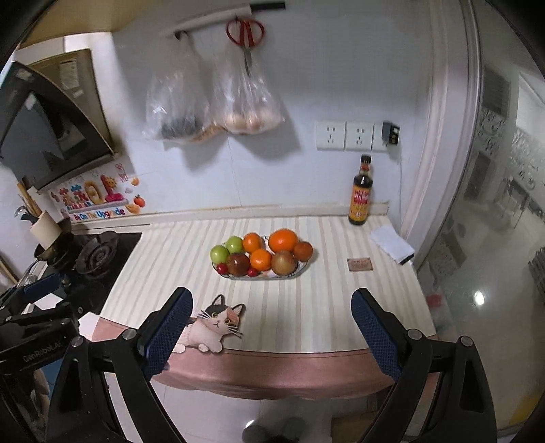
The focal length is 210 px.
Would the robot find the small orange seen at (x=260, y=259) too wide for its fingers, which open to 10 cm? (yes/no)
No.
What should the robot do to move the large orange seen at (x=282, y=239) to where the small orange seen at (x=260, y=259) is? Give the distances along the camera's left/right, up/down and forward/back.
6.1 cm to the left, then 5.3 cm down, then 1.7 cm back.
